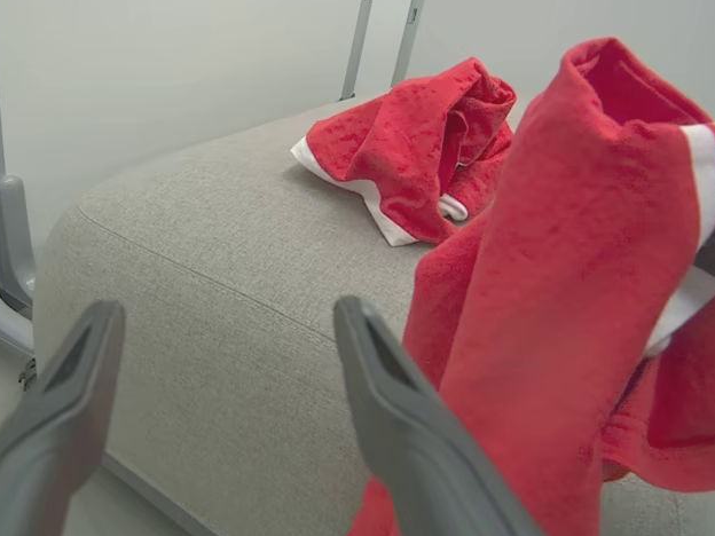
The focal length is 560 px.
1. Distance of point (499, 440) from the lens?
~0.195 meters
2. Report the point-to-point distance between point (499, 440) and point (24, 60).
~0.738 meters
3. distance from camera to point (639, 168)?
~0.172 meters
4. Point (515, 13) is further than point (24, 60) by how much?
~0.656 meters
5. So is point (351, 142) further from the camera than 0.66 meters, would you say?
No
